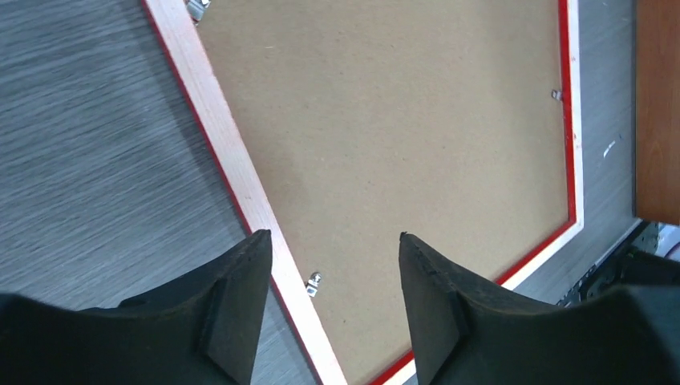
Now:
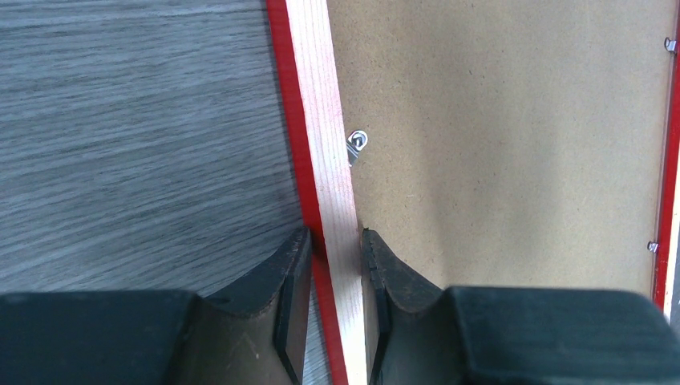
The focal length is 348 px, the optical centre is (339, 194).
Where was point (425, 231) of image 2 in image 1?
[296, 75]
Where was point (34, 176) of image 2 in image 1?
out of view
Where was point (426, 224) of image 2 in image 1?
[296, 69]
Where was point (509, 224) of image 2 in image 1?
[386, 70]
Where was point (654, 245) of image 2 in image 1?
[557, 94]
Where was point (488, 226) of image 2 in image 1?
[363, 71]
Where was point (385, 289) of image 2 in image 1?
on the gripper
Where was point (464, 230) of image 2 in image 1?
[338, 75]
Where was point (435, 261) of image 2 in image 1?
[312, 102]
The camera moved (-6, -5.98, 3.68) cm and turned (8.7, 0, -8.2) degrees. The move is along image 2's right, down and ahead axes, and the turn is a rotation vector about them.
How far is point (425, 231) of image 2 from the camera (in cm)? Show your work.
In image 1: (296, 75)
Lens distortion: small
Corrected for the turn = (296, 75) rotated by (-8.7, 0, 8.2) degrees = (311, 127)
Disparity in x = 311 − 425 = -114 px
Pixels from centre = 311 − 339 = -28 px
Depth = (focal length × move right − pixels from centre × move ahead) ÷ disparity = (348 × (-6) − (-28) × 3.68) ÷ (-114) = (-2088 − (-103.04)) ÷ (-114) = -1984.96 ÷ (-114) = 17.4 cm
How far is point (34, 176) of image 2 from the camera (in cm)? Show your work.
In image 1: out of view, so can't triangulate
Depth by eye ≈ 10.4 cm
